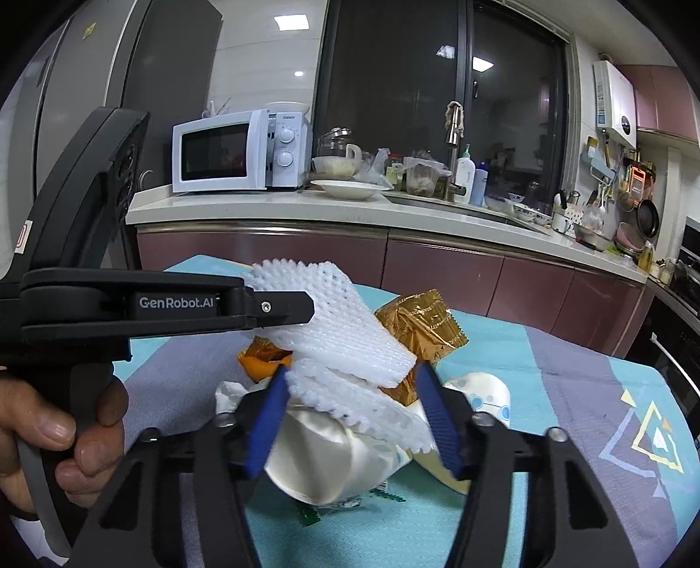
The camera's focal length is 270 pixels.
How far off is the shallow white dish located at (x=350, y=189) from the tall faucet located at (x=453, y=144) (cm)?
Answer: ~44.0 centimeters
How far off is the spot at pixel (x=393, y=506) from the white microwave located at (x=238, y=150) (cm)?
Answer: ~84.1 centimeters
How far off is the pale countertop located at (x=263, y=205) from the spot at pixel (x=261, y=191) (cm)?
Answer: ~23.9 centimeters
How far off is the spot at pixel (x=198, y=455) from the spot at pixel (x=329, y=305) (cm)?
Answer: ~12.3 centimeters
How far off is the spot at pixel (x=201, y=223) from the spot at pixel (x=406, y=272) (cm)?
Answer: ~53.6 centimeters
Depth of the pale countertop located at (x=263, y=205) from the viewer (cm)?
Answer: ~56.7 centimeters
